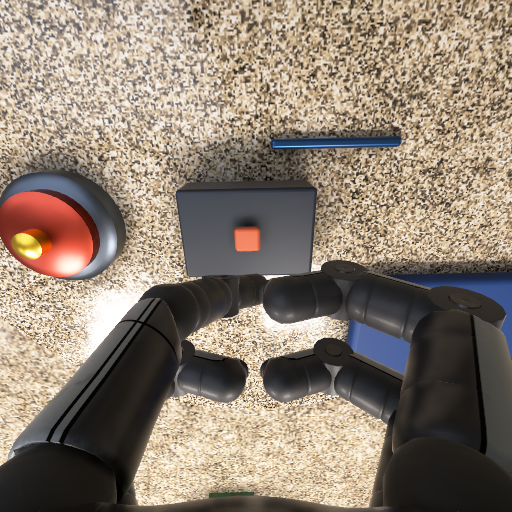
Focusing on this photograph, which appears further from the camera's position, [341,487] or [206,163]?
[341,487]

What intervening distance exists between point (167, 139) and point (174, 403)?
38.7 cm

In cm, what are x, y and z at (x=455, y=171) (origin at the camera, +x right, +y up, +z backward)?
(21.2, 9.0, -28.3)

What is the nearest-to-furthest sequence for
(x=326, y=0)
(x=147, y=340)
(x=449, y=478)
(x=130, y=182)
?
1. (x=449, y=478)
2. (x=147, y=340)
3. (x=326, y=0)
4. (x=130, y=182)

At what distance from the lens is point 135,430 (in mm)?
47

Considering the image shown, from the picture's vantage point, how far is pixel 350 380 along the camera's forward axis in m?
0.098

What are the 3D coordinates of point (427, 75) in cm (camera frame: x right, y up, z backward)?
(15.9, 16.8, -24.8)

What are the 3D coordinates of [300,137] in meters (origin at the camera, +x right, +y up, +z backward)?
(0.045, 0.119, -0.268)

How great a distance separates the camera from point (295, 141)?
0.855ft

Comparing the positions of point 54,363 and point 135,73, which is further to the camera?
point 54,363

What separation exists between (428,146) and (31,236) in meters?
0.390

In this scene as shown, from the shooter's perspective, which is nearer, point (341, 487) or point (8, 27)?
point (8, 27)

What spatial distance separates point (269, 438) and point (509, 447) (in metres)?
0.512

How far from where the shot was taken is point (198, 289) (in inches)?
3.53

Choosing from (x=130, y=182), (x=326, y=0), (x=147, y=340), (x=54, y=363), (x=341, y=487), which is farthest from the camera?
(x=341, y=487)

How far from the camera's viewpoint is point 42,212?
0.251 meters

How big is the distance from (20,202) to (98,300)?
0.476 ft

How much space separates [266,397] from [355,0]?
19.11 inches

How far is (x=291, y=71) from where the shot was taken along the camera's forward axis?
0.245 meters

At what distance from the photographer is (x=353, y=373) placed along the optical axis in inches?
3.88

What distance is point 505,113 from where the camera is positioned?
0.857 feet

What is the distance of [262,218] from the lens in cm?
25.0

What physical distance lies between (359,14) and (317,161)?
122mm
